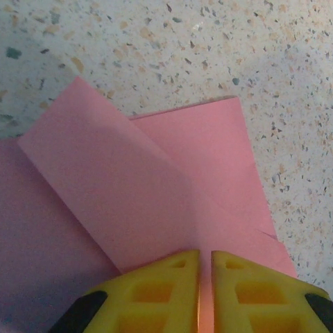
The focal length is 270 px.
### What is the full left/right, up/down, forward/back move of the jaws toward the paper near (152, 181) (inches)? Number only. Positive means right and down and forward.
[-0.7, -1.2, +0.2]

